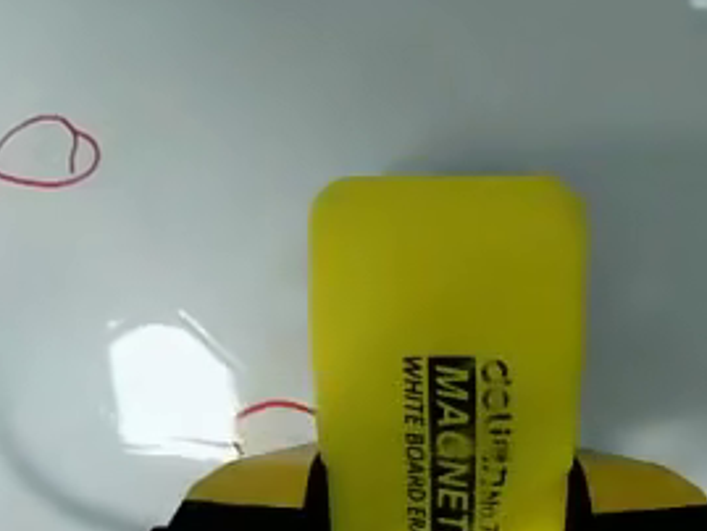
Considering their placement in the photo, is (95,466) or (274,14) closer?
(274,14)

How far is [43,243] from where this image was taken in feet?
0.493

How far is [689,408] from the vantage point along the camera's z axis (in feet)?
0.406

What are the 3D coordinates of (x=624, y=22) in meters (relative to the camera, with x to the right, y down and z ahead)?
(0.067, -0.062, 0.118)

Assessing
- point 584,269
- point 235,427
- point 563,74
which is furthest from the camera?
point 235,427

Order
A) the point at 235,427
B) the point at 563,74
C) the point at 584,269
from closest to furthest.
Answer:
the point at 584,269, the point at 563,74, the point at 235,427

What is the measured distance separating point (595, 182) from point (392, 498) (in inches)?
3.40

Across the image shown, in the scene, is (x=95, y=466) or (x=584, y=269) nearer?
(x=584, y=269)

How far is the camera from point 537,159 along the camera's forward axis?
4.94 inches

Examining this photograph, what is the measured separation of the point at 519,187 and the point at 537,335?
0.96 inches

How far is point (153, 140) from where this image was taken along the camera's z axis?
0.141 metres

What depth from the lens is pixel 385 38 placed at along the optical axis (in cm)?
12.9

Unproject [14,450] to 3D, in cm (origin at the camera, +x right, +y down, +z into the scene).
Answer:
(-12.1, 6.6, 16.0)

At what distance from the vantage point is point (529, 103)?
12.5cm

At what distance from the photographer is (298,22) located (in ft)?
0.434

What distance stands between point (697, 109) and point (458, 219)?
3.25 inches

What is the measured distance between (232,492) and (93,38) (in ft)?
0.430

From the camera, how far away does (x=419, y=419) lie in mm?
90

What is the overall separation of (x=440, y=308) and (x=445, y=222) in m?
0.014

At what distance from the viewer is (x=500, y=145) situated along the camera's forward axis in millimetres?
127

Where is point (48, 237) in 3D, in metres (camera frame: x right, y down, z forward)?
(-0.093, -0.006, 0.150)

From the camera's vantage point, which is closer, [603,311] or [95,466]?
[603,311]

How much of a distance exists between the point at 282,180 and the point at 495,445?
0.082 meters
